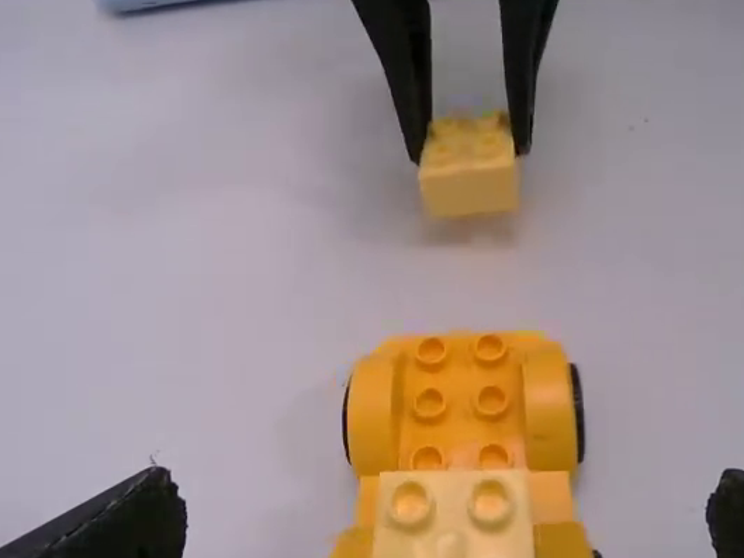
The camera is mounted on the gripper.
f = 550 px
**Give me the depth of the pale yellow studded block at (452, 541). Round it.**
11 cm

